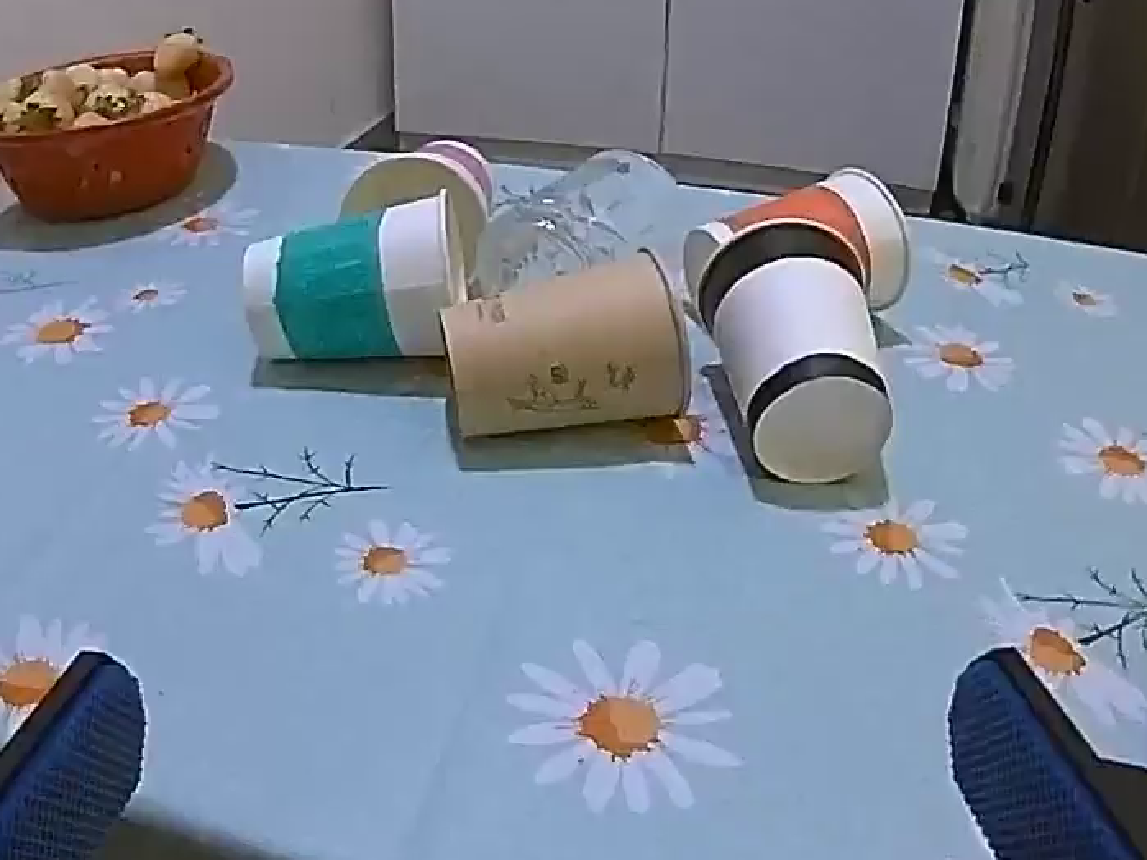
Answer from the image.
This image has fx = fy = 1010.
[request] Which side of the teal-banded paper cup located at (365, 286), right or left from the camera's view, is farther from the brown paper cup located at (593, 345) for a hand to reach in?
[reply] left
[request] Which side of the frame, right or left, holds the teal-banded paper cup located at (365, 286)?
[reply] left
